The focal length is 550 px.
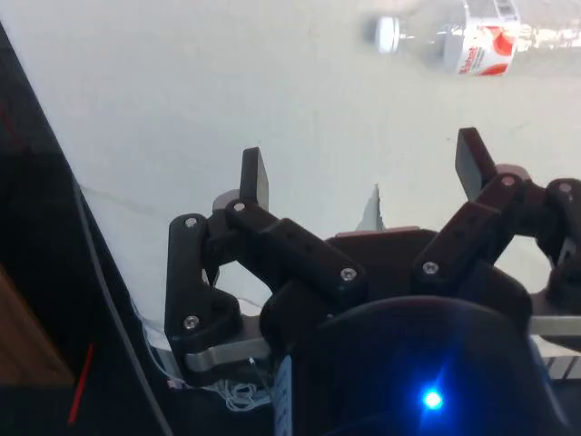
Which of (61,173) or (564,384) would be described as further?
(61,173)

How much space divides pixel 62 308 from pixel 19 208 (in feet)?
1.16

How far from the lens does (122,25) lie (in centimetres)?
54.8

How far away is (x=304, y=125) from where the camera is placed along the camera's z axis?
0.63 meters

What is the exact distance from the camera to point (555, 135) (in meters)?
0.64

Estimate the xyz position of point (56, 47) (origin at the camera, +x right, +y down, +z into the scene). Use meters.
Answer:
(-0.239, -0.183, 0.565)

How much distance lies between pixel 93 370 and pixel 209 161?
69.0 cm

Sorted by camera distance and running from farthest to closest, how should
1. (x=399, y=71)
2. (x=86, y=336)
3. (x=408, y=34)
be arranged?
(x=86, y=336) > (x=399, y=71) > (x=408, y=34)

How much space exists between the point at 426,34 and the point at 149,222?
422 millimetres

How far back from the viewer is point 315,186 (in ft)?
2.28

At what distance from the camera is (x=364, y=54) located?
56.5cm

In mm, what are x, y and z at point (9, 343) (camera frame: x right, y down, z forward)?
(-521, 214, 1027)

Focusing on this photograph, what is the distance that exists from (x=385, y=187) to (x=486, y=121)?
0.461 ft

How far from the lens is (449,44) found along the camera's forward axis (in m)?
0.51

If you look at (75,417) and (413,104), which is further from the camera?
(75,417)

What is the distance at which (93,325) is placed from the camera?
1.21 meters

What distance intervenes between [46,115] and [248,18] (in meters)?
0.26

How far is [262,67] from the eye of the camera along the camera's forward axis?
577 millimetres

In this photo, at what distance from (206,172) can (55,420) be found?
2.320 feet

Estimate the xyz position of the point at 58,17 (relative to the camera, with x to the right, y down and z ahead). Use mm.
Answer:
(-227, -205, 542)

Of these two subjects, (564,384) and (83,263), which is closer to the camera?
(564,384)

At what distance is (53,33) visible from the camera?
0.55 m

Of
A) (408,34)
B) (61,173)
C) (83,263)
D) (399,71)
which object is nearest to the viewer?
(408,34)
